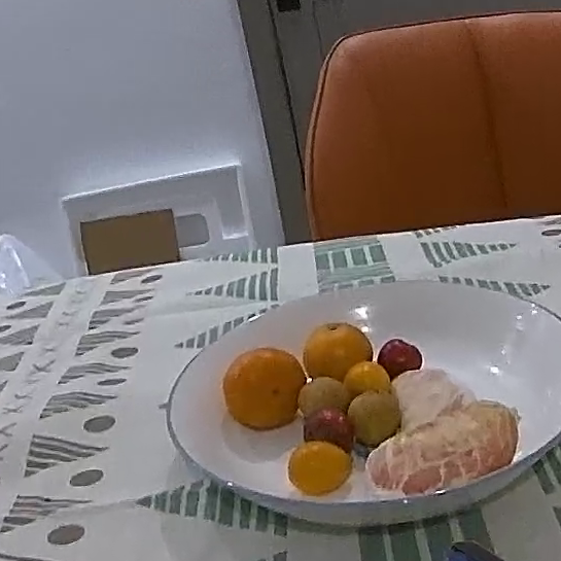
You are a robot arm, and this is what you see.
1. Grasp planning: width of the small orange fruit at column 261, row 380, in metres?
roughly 0.039 metres
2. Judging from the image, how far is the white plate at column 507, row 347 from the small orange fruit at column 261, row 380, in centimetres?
roughly 13.1 centimetres
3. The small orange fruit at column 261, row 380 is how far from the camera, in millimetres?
roughly 386 millimetres
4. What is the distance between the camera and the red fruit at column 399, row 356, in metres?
roughly 0.397 metres
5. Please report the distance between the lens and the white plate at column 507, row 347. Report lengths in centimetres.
roughly 37.7 centimetres
